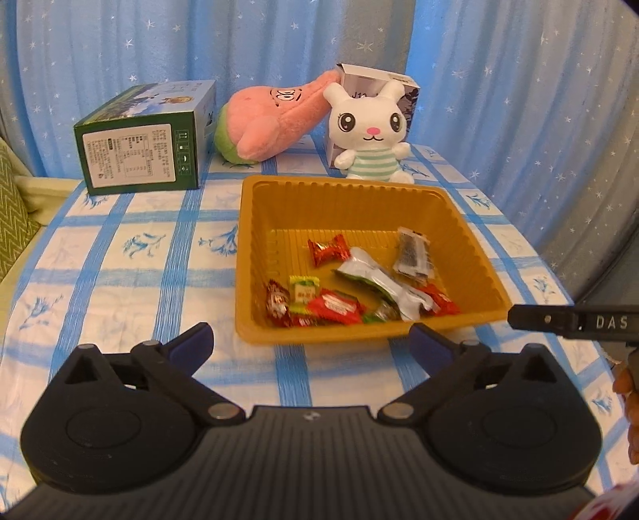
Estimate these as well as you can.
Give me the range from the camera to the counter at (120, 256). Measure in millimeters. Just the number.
315
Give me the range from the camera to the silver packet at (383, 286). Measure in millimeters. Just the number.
301
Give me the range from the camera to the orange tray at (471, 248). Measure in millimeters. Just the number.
317
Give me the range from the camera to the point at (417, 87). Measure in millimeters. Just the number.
429
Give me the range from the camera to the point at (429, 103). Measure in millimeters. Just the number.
658
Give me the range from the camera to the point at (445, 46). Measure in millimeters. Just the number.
544
